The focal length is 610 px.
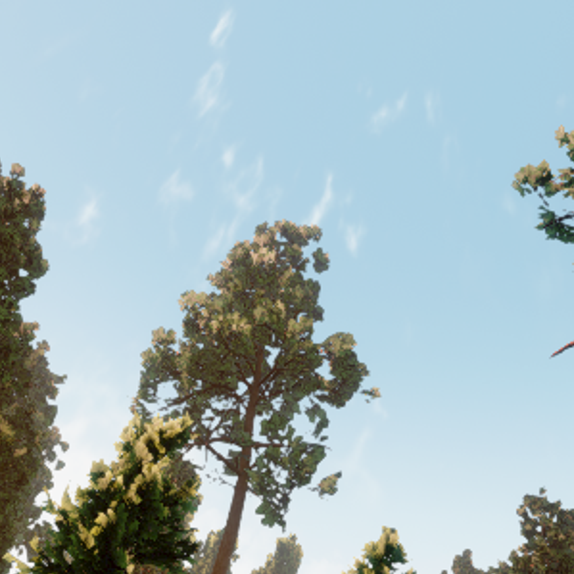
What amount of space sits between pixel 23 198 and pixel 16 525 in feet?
115

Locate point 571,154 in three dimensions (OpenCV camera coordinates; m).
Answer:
(8.02, -3.56, 19.00)

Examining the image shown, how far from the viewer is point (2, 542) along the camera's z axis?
40.8m

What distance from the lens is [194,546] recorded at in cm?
1908

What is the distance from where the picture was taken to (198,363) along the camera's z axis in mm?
57790

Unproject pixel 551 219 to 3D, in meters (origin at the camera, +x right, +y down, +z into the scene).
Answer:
(7.17, -1.64, 17.91)

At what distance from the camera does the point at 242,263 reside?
215 ft

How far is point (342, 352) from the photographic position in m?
55.1

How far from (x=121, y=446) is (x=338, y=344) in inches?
1474

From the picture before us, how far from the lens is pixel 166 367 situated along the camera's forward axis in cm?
5764

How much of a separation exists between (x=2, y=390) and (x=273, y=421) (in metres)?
22.2

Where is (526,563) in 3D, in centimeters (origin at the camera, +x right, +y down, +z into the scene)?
(1858, 2191, 4701)

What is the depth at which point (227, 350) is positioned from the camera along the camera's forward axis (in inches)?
2315

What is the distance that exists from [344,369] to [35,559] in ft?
137

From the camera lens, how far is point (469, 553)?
71.5 metres

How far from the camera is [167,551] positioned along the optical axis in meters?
18.2
